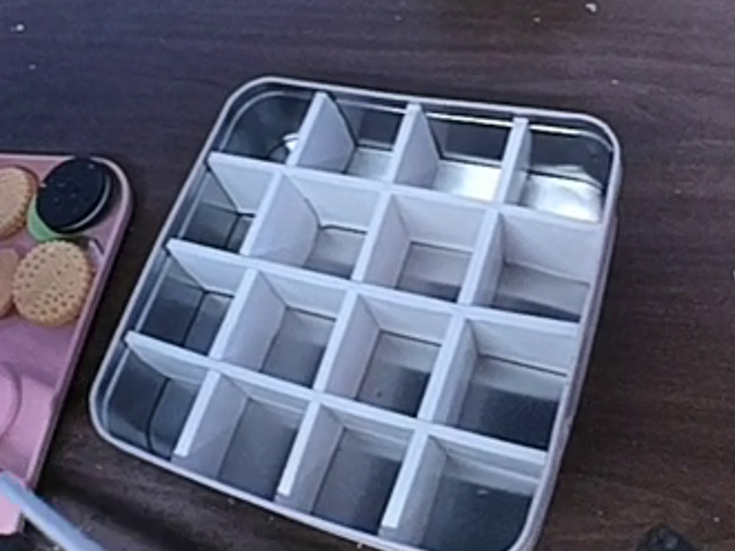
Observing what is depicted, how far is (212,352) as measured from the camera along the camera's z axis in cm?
29.7

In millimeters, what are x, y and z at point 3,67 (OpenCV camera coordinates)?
(-267, -148, 492)

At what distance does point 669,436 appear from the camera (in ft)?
0.94

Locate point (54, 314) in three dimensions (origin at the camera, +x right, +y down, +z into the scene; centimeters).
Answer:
(-15.9, 2.3, 36.3)

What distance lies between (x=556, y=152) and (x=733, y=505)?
16.6 cm

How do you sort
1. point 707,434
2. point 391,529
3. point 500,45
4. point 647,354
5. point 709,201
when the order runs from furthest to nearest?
1. point 500,45
2. point 709,201
3. point 647,354
4. point 707,434
5. point 391,529

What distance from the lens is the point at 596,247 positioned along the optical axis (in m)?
0.27

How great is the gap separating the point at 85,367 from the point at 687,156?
0.32 metres

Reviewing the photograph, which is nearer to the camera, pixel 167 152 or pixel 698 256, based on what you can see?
pixel 698 256

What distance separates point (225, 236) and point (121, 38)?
0.676 feet

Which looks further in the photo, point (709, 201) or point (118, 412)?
point (709, 201)

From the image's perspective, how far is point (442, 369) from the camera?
0.890 feet

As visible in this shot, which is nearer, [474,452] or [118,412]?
[474,452]

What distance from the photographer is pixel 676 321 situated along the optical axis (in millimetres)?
307

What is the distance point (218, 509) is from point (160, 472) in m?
0.04

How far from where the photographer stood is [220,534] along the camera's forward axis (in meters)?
0.31

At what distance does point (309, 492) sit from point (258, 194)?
0.14 metres

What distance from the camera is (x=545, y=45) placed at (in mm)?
384

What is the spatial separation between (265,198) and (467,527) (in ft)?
0.52

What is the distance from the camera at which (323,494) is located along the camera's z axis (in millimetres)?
288

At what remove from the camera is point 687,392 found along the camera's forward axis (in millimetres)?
293

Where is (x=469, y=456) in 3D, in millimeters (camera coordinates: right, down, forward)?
(36, 64, 260)

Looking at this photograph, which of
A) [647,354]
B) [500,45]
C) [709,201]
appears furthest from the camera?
[500,45]
